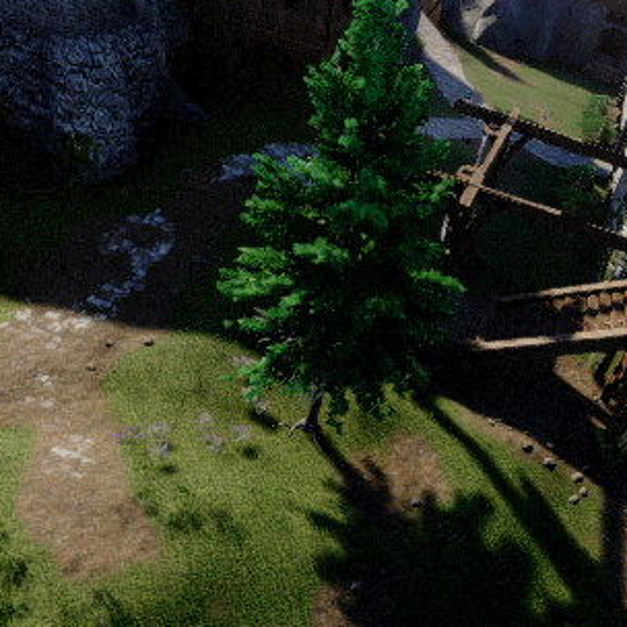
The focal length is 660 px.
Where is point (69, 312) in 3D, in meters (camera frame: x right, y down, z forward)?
(-7.27, 0.23, 22.04)

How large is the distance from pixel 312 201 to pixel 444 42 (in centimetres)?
4707

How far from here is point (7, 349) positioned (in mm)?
20758

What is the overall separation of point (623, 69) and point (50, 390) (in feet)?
188

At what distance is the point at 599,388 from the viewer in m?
23.2

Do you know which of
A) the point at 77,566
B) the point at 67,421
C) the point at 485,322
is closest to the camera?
the point at 77,566

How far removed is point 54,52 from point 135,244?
662 centimetres

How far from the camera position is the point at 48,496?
15935 millimetres

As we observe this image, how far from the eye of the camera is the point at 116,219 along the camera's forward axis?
81.1ft

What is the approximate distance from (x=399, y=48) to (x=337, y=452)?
10.2 metres

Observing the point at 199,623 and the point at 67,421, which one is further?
the point at 67,421

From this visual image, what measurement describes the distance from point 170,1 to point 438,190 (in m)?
19.6

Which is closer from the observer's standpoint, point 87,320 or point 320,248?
point 320,248

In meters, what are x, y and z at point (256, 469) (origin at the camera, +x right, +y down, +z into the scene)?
(-1.42, 4.17, 17.33)

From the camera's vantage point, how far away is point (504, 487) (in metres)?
17.0

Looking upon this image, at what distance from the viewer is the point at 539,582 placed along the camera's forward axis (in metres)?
15.3

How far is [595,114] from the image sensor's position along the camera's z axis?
158 feet

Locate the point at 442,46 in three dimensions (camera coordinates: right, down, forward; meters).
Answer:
(10.61, -20.34, 55.37)

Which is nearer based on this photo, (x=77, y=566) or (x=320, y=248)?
(x=320, y=248)

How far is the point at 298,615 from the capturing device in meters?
14.2

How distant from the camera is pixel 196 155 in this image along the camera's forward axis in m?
27.1

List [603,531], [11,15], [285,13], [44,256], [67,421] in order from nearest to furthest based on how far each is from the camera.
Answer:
[603,531]
[67,421]
[44,256]
[11,15]
[285,13]

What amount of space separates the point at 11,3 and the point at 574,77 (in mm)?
46063
